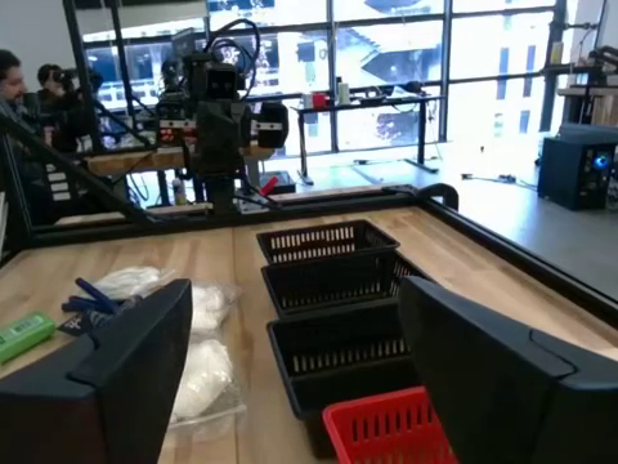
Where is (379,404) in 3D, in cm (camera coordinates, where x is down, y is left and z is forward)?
(10.3, -4.1, 25.8)

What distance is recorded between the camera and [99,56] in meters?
3.461

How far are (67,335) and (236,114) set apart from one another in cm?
33.9

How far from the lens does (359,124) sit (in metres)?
3.904

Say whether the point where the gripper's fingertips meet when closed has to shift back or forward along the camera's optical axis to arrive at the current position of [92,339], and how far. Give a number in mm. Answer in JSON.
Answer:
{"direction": "back", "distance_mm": 41}

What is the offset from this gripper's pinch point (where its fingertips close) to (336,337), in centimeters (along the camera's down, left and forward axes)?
(7.3, -2.4, 26.1)

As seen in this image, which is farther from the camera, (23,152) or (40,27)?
(40,27)

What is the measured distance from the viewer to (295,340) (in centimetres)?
35.9

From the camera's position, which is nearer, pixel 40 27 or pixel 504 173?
pixel 40 27

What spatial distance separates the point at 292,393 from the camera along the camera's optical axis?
0.907 ft

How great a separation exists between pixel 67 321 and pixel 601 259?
8.898 ft

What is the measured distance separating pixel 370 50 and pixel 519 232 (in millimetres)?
1996

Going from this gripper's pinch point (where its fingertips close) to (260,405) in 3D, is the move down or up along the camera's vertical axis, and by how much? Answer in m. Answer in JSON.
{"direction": "down", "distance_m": 0.122}

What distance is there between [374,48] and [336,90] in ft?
1.566

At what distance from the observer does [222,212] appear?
2.478 feet

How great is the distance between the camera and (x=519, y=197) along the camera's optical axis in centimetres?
355.3

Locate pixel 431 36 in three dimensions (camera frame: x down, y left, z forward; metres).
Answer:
(-1.688, -1.053, 3.754)

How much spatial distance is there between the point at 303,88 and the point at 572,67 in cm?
224.2

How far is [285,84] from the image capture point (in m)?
3.767

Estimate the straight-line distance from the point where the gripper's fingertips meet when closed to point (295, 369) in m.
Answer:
0.274

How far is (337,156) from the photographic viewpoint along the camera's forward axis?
13.238 ft

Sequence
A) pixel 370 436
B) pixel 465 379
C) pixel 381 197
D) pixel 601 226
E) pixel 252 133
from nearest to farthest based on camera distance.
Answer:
pixel 465 379 → pixel 370 436 → pixel 252 133 → pixel 381 197 → pixel 601 226

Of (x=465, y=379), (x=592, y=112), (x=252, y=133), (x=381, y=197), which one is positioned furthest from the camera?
(x=592, y=112)

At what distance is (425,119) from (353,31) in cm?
99.9

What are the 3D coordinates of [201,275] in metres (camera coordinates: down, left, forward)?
(0.059, 0.149, 0.570)

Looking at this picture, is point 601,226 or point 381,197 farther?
point 601,226

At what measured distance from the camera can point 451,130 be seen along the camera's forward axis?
13.220 feet
